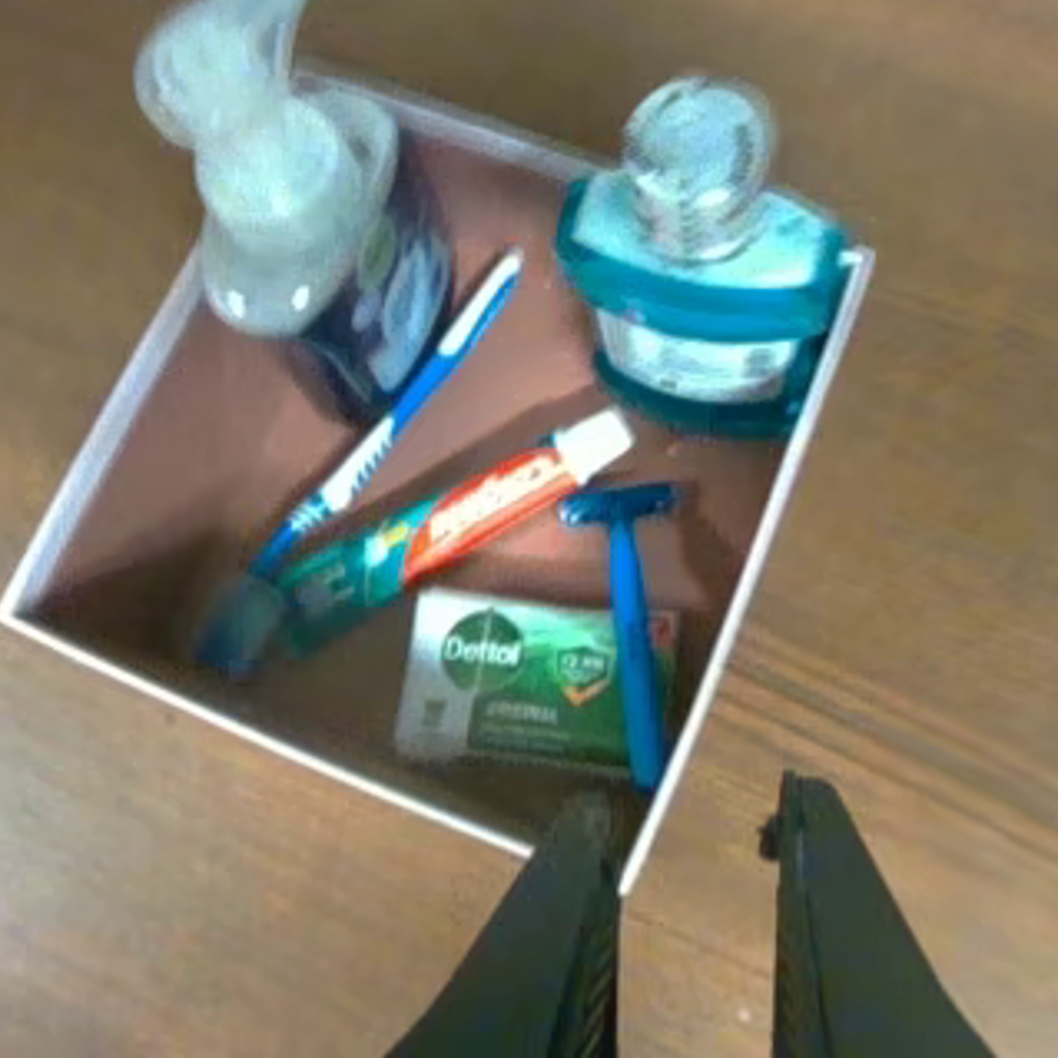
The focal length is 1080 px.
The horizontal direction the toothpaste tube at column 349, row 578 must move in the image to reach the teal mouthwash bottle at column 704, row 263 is right.
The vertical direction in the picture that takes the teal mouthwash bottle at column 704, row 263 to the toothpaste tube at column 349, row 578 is down.
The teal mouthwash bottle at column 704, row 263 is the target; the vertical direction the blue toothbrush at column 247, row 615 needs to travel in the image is up.
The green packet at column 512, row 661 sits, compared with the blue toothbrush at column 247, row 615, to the right in the photo.
